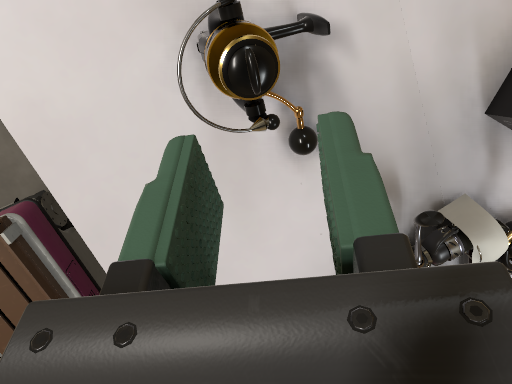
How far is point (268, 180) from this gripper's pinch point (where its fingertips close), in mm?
211

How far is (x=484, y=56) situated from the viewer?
0.342 meters

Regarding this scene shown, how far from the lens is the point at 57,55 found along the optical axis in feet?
0.908

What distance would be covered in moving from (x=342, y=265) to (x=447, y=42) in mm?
333

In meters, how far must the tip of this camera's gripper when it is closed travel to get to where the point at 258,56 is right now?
0.087

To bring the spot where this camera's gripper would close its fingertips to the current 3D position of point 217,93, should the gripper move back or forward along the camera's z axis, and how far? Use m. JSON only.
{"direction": "forward", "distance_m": 0.177}

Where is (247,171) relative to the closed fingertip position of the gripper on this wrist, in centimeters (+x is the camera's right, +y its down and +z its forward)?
(-1.1, -0.9, 20.4)

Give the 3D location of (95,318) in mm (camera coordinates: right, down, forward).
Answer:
(-32, 25, 70)

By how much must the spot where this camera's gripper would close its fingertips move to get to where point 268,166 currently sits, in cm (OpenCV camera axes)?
(0.9, -1.4, 20.6)

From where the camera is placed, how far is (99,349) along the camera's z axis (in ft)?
0.215

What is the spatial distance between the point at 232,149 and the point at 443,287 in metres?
0.276

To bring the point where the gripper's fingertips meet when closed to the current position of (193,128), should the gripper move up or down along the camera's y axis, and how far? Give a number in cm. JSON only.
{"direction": "up", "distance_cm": 4.6}

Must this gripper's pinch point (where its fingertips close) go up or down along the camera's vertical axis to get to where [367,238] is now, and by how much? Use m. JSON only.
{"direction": "down", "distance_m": 0.020}

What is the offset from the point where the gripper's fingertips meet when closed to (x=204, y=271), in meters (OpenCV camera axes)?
(-0.019, 0.035, -0.021)

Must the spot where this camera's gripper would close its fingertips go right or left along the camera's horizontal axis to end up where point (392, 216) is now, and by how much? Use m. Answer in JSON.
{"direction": "right", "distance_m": 0.028}

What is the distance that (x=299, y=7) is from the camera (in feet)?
0.978

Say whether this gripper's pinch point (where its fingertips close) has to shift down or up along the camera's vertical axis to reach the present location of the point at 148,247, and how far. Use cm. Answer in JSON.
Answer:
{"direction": "down", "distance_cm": 2.4}

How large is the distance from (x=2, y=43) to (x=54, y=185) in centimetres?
11.5

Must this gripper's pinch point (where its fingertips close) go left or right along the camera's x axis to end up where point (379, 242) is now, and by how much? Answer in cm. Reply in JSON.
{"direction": "right", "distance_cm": 2.3}

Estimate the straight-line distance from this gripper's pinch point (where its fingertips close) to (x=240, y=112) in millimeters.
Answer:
196
